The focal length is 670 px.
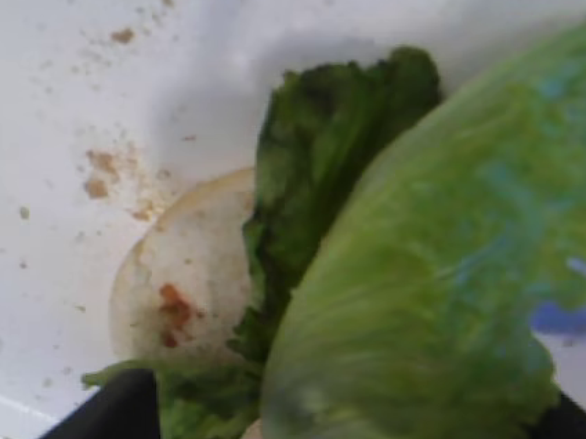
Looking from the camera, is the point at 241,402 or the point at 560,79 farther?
the point at 241,402

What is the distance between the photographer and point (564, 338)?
150 millimetres

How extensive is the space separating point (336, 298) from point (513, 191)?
0.033m

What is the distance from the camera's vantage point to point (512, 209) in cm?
10.0

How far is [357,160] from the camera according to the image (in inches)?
5.01

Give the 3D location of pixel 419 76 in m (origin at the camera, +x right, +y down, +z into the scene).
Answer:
(0.024, -0.028, 0.130)

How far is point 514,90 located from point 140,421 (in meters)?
0.079

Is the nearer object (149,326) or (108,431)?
(108,431)

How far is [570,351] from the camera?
0.495 ft

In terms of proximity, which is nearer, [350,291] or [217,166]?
[350,291]

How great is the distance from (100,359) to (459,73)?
0.374 ft

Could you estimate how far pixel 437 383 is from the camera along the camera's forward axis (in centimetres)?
10.6

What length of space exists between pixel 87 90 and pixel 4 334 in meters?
0.072

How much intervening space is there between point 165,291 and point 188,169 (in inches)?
1.09

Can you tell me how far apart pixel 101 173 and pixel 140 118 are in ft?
0.055

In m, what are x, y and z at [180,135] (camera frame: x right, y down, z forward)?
(-0.024, -0.018, 0.148)

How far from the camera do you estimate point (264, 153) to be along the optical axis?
0.430ft

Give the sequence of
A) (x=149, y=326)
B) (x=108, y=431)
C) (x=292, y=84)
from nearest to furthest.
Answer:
1. (x=108, y=431)
2. (x=292, y=84)
3. (x=149, y=326)

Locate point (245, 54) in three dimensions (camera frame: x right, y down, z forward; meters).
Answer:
(-0.010, -0.033, 0.138)

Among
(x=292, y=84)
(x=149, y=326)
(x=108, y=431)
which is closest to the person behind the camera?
(x=108, y=431)

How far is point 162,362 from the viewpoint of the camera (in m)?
0.155

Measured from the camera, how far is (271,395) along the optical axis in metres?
0.123

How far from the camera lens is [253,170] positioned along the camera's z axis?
0.143 metres
